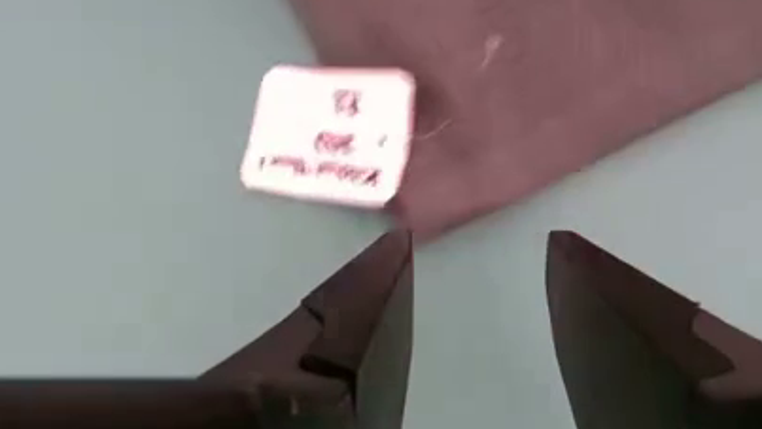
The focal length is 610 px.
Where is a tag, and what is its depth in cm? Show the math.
Position in the image: (329, 135)
Endpoints: (320, 200), (338, 69)
Span in the image = sqrt((338 - 320)**2 + (200 - 69)**2) = 132 px
Physical span ~ 3.9 cm
Distance from the camera = focal length * physical span / span in the image = 610 * 3.9 / 132 = 18.0 cm
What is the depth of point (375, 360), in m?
0.070
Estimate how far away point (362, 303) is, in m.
0.074
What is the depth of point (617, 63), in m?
0.173
